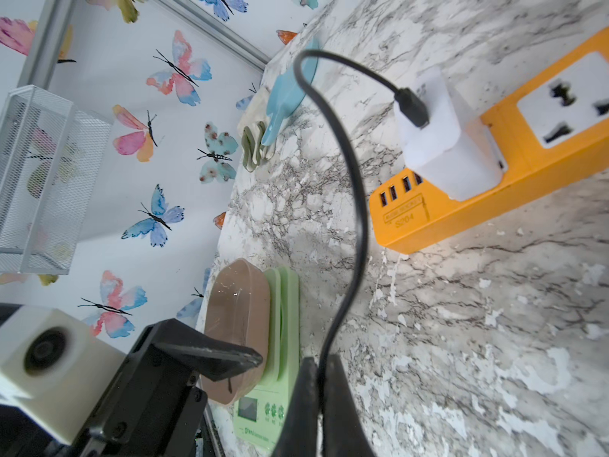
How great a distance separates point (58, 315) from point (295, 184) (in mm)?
299

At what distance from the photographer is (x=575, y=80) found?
0.395 ft

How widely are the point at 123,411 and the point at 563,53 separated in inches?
12.95

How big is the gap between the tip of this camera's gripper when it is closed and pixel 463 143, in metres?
0.111

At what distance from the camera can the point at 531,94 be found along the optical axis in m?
0.134

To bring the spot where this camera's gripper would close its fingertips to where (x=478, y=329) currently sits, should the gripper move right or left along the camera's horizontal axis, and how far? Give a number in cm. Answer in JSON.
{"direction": "right", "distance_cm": 10.4}

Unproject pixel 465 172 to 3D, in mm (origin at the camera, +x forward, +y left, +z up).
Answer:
(127, -82, 27)

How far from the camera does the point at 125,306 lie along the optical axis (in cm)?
62.6

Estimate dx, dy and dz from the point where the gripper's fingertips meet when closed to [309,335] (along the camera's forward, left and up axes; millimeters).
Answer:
(188, -2, -60)

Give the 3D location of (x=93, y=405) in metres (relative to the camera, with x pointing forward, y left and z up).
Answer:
(0.154, 0.123, -0.096)

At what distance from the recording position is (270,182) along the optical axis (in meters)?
0.466

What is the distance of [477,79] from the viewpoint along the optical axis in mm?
192

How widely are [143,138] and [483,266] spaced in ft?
2.278

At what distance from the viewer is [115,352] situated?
17.0 centimetres

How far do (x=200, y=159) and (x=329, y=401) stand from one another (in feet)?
2.272

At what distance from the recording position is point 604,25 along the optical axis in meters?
0.139

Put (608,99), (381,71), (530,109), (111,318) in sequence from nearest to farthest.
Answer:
(608,99) → (530,109) → (381,71) → (111,318)

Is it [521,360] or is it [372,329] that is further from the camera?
[372,329]

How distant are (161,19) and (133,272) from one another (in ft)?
1.798

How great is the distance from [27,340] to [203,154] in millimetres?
617

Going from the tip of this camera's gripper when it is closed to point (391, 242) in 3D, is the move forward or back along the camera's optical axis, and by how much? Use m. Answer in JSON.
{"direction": "forward", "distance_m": 0.091}

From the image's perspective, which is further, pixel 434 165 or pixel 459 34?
pixel 459 34

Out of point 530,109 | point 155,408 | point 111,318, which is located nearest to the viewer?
point 530,109

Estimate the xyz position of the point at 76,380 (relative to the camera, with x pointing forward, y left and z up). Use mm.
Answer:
(142, 122, -76)

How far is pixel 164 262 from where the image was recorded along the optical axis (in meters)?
0.657

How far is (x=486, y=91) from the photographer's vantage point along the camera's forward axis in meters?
0.184

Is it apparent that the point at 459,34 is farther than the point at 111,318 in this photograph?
No
